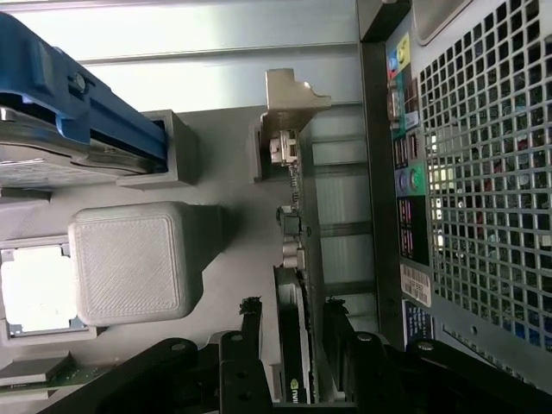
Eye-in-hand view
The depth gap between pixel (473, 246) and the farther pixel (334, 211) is 0.09 m.
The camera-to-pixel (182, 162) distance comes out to 0.19 m.
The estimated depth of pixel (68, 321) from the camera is 0.20 m.
